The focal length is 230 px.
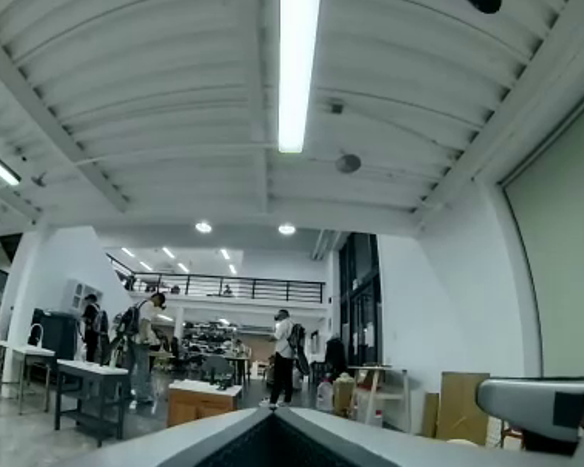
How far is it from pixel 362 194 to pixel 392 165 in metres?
0.529

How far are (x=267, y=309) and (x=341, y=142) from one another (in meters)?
4.314

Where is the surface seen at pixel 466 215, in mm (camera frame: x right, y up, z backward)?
(1707, 259, -2105)

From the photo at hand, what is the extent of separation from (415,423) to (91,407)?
3620mm

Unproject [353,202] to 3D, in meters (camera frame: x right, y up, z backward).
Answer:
(0.753, 0.391, -2.921)

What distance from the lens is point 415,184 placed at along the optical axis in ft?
8.312

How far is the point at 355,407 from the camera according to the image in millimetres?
2549

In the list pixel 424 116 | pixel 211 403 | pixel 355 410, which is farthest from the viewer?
pixel 355 410

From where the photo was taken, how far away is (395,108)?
1.792 metres

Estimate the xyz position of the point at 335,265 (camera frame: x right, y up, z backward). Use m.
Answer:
(1.133, -0.818, -6.063)

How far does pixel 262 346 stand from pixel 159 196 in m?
4.198

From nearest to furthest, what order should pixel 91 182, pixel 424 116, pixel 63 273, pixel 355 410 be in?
1. pixel 424 116
2. pixel 91 182
3. pixel 355 410
4. pixel 63 273

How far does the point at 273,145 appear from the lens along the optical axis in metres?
1.858

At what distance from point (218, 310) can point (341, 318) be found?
10.150ft

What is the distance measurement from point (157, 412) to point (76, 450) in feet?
3.367

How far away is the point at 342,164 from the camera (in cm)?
183.2

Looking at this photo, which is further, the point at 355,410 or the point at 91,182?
the point at 355,410

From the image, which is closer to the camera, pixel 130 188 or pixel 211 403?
pixel 211 403

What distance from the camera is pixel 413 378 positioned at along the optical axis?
2.332m

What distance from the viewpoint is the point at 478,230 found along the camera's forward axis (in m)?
1.907

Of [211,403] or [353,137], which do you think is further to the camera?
[353,137]

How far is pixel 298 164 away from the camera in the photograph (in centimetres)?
238.5

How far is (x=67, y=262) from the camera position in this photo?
3.262m
